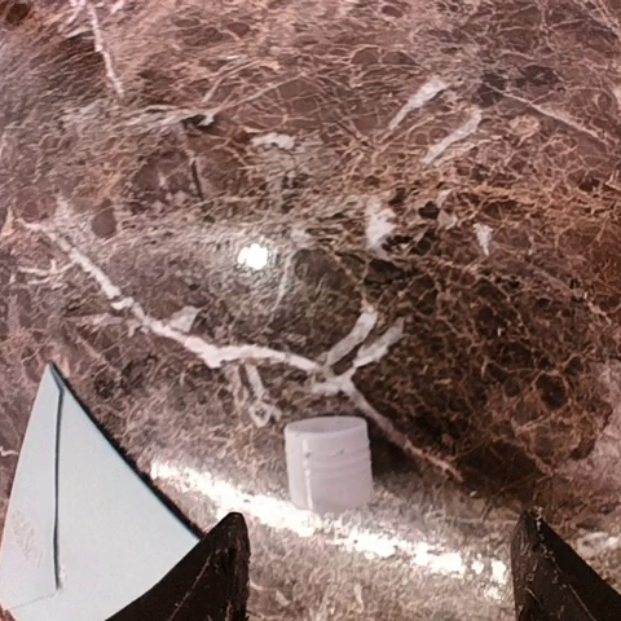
Does a leftward nudge carry the envelope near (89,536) away from the centre or toward the centre of the image?
Answer: away from the centre
From the camera, which is not to the left of the other, the envelope or the white cylinder near (329,449)?
Answer: the white cylinder
